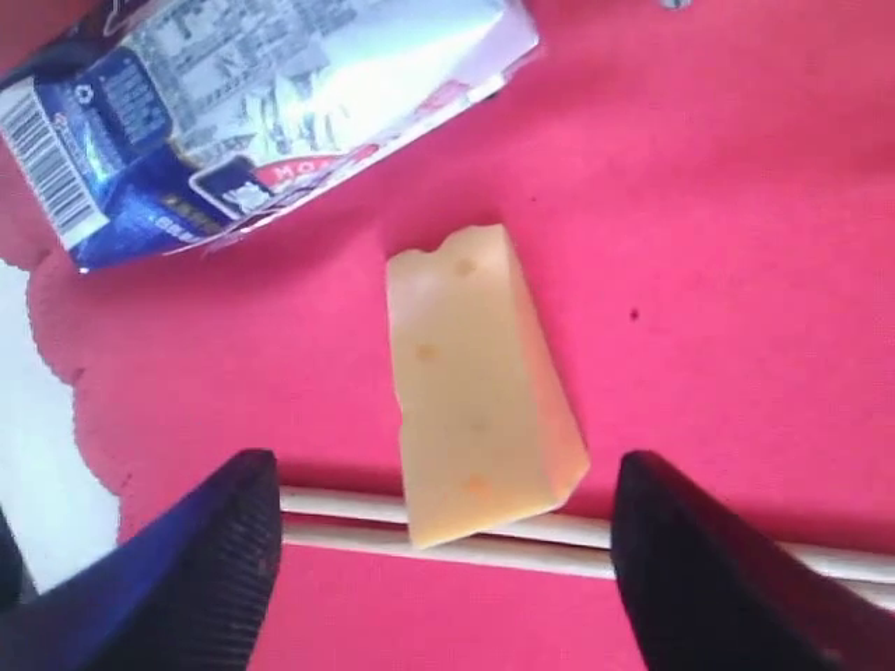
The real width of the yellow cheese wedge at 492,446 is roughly 3.8 cm.
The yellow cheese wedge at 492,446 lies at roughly 14.7 cm from the camera.
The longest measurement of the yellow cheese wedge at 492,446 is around 6.8 cm.
